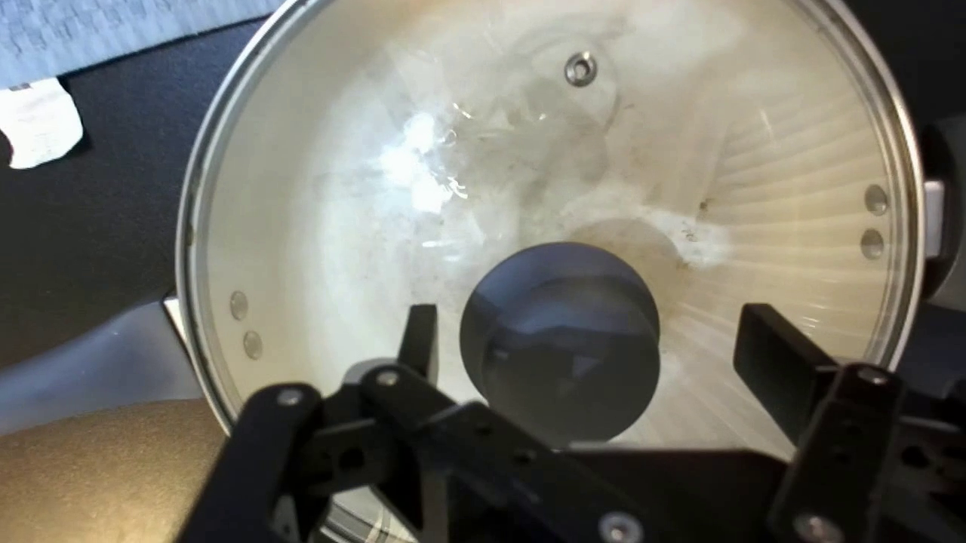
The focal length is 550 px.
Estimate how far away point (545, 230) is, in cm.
27.2
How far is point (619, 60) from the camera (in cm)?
23.8
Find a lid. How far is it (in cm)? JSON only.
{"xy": [441, 134], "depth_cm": 25.3}
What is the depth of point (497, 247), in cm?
27.5
